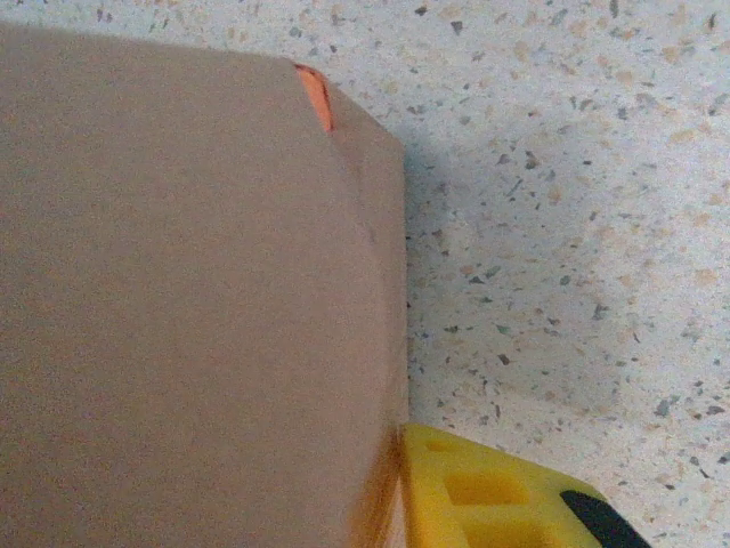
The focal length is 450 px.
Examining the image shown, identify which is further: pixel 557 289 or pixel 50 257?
pixel 557 289

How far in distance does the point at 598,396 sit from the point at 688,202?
4.5 cm

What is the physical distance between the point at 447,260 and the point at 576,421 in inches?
1.89

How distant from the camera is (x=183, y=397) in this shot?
4.5cm

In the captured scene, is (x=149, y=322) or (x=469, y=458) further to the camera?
(x=469, y=458)

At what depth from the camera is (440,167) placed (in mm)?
100

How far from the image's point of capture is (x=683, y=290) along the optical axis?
91 millimetres

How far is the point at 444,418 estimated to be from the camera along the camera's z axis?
0.369 ft

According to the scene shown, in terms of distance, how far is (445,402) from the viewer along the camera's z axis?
111mm

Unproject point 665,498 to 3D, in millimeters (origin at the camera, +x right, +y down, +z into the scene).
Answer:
(68, 50, 101)

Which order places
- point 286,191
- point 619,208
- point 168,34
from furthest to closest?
point 168,34
point 619,208
point 286,191

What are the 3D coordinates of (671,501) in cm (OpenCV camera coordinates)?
(6.9, 5.1, 10.0)

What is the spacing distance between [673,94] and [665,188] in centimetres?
1.8

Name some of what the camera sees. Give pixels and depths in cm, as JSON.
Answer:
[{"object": "upright panel", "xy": [194, 297], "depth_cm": 4.7}]

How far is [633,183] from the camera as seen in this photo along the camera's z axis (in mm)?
90

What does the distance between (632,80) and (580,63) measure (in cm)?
1.0

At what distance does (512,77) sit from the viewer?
0.302 feet

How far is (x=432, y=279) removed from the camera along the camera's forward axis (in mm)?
106
